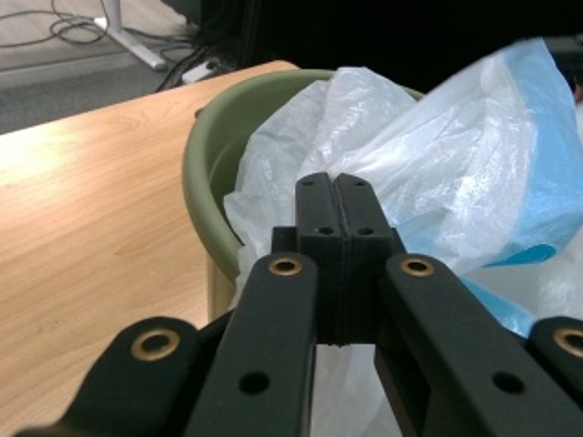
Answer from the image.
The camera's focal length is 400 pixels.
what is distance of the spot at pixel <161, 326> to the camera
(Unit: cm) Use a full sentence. In camera coordinates, the spot at pixel <161, 326> has a depth of 6.4 cm.
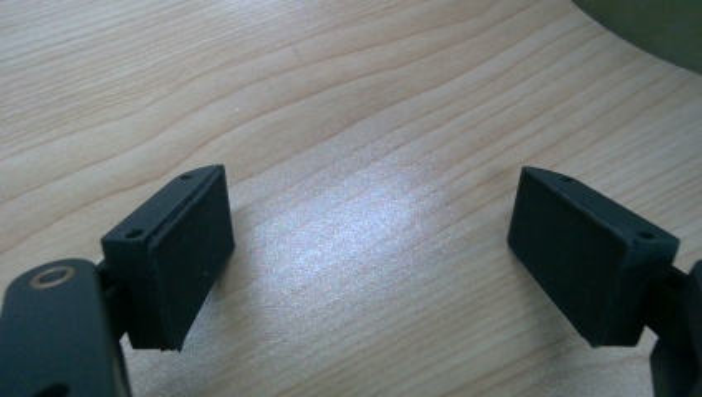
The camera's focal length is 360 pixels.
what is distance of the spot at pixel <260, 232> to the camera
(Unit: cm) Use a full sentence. In camera coordinates, the spot at pixel <260, 232> has a depth of 10.5 cm.
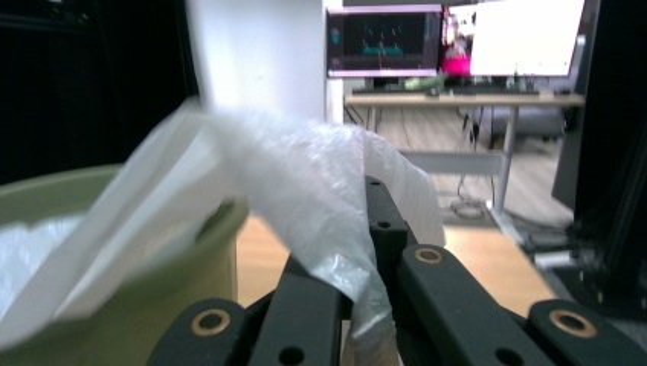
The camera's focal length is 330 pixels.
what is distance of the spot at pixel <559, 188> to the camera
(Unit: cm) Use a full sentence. In camera coordinates, the spot at pixel <559, 188> has a depth of 181.0 cm.
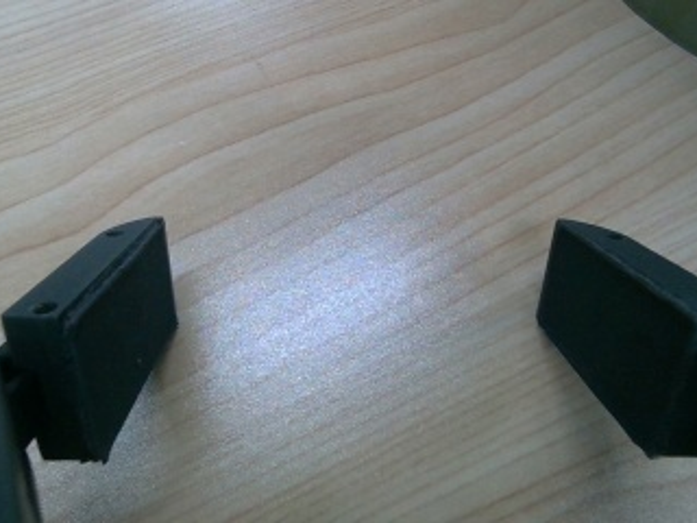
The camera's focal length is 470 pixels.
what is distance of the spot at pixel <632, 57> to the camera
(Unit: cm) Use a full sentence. In camera coordinates, the spot at pixel <632, 57> has a depth of 14.1 cm.
